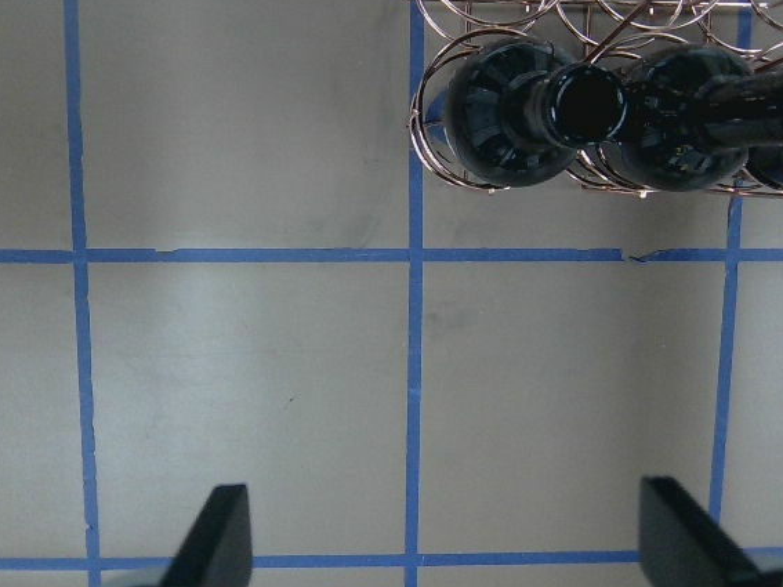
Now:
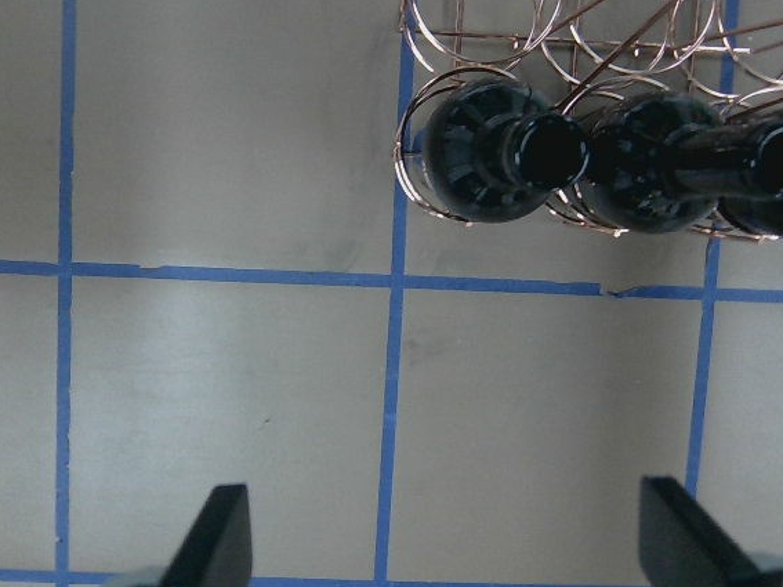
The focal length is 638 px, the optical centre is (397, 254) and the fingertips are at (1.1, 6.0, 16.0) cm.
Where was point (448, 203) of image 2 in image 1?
[470, 169]
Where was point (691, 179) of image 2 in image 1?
[723, 131]
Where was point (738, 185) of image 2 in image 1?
[778, 133]
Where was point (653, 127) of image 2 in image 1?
[681, 81]
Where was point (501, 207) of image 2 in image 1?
[527, 170]
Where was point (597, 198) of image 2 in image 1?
[623, 157]
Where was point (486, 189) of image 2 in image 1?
[513, 151]
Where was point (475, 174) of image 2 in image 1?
[501, 136]
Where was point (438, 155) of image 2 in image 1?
[460, 119]
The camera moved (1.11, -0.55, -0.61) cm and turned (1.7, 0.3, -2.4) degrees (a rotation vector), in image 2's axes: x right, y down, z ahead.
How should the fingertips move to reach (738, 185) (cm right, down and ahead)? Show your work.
Same point in image 1: (778, 133)
Lens distortion: small
Corrected for the turn = (778, 133) rotated by (-1.7, -0.3, 2.4) degrees = (776, 169)
Parallax in x = 776 - 738 = 38 px
Pixels from centre = 776 - 397 = 379 px
Depth = (focal length · move right - pixels from centre · move ahead) / parallax = (638 · 1.11 - 379 · (-0.61)) / 38 = (708.18 - (-231.19)) / 38 = 939.37 / 38 = 24.7 cm
Right of the camera = (x - centre x) · depth / focal length = (738 - 397) · 24.7 / 638 = 13.2 cm
Down from the camera = (y - centre y) · depth / focal length = (185 - 254) · 24.7 / 638 = -2.7 cm
From the fingertips = (right, down, depth) - fingertips = (13.2, -2.7, 24.7) - (1.1, 6.0, 16.0) = (12.1, -8.7, 8.7) cm
Is that point where the fingertips would close? no
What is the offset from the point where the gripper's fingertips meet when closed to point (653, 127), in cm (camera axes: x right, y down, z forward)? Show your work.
Same point in image 1: (681, 81)
Lens distortion: small
Corrected for the turn = (681, 81) rotated by (-1.7, -0.3, 2.4) degrees = (681, 113)
Parallax in x = 681 - 653 = 28 px
Pixels from centre = 681 - 397 = 284 px
Depth = (focal length · move right - pixels from centre · move ahead) / parallax = (638 · 1.11 - 284 · (-0.61)) / 28 = (708.18 - (-173.24)) / 28 = 881.42 / 28 = 31.5 cm
Right of the camera = (x - centre x) · depth / focal length = (653 - 397) · 31.5 / 638 = 12.6 cm
Down from the camera = (y - centre y) · depth / focal length = (127 - 254) · 31.5 / 638 = -6.3 cm
From the fingertips = (right, down, depth) - fingertips = (12.6, -6.3, 31.5) - (1.1, 6.0, 16.0) = (11.5, -12.3, 15.5) cm
Is that point where the fingertips would close? no
